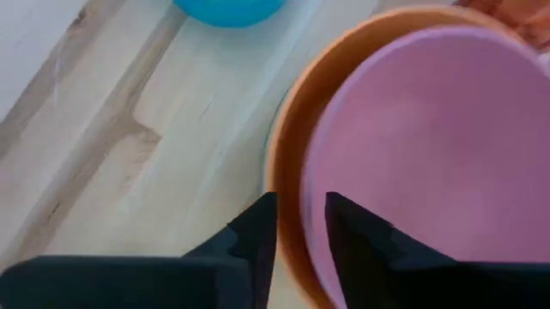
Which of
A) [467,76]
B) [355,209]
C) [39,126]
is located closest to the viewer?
[355,209]

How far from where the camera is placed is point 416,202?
0.528 feet

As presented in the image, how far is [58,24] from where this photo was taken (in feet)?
0.62

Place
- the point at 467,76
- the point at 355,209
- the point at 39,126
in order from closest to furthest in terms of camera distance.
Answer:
the point at 355,209 < the point at 467,76 < the point at 39,126

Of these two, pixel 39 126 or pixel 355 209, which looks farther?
pixel 39 126

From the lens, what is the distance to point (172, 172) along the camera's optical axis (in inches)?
7.63

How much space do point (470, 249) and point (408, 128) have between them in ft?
0.24

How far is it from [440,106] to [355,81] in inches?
2.50

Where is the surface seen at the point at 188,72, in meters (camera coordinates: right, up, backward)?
(-0.064, 0.062, -0.200)

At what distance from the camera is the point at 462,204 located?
0.16 m

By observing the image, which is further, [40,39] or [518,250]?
[40,39]

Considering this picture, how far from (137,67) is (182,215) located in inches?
4.29

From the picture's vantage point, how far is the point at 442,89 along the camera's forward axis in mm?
148

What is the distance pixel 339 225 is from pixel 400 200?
9.3 centimetres

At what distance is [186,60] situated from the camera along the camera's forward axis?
200 millimetres

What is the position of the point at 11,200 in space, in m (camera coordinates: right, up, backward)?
(-0.173, -0.028, -0.179)

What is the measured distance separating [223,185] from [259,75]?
8.6 cm

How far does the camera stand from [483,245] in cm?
15.0

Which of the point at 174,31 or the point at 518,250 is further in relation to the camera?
the point at 174,31

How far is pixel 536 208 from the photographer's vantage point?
145mm

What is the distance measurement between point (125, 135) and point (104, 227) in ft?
0.21

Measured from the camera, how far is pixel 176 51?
0.20 metres

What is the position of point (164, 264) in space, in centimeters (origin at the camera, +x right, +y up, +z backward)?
(-1.5, -1.4, -3.7)
